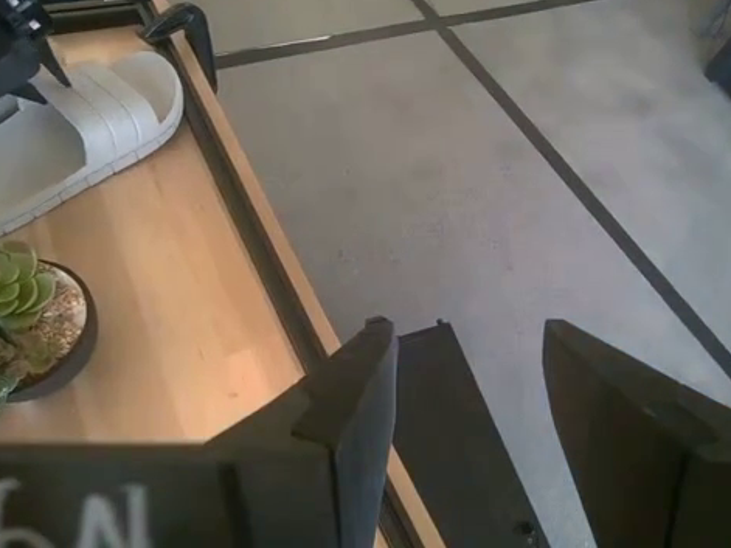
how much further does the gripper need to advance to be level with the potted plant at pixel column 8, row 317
7.9 in ahead.
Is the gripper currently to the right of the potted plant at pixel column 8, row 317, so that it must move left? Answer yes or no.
yes
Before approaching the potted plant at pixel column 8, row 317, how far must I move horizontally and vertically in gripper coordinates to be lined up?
Move the gripper 10.9 in to the left and 3.6 in down.
